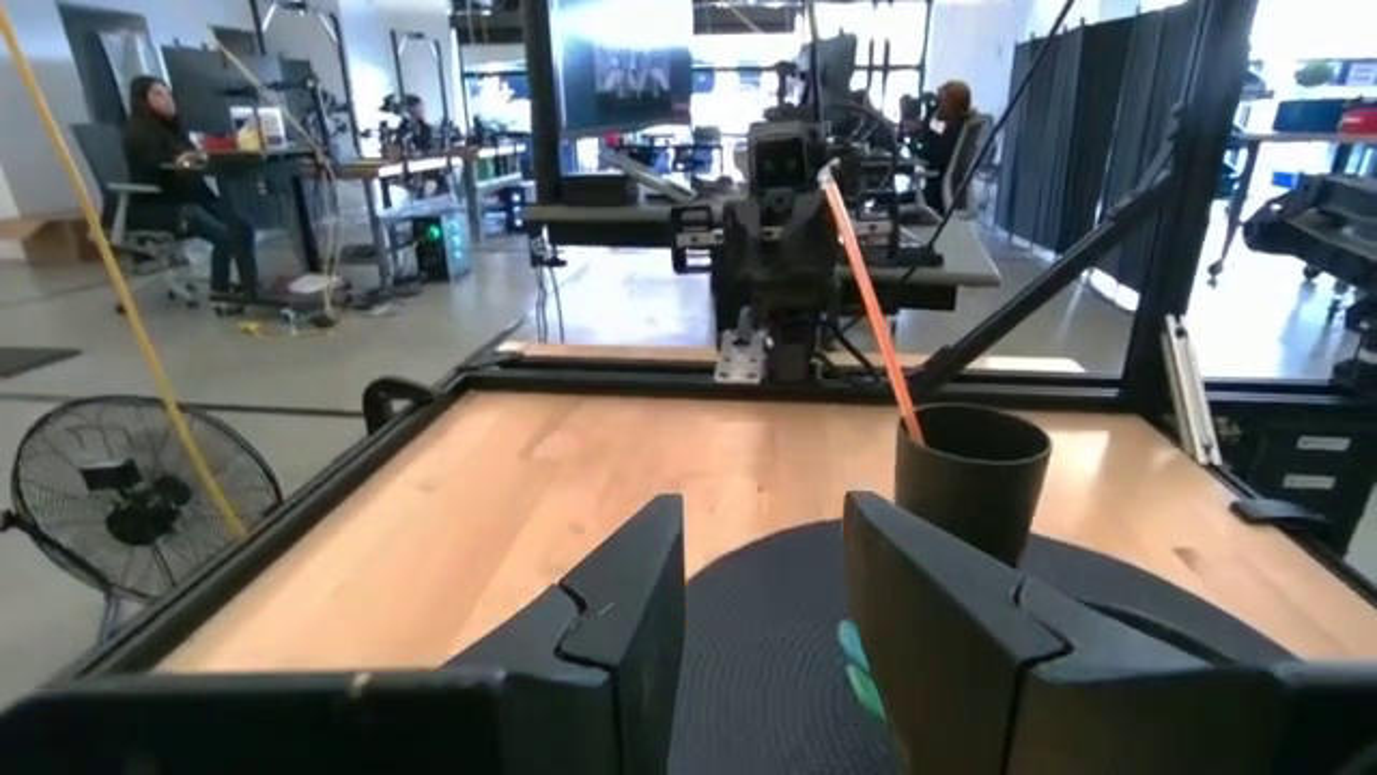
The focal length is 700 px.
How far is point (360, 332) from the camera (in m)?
4.03
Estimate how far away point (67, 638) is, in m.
1.68
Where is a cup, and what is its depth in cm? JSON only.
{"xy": [971, 474], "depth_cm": 33.3}
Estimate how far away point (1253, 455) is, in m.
0.71
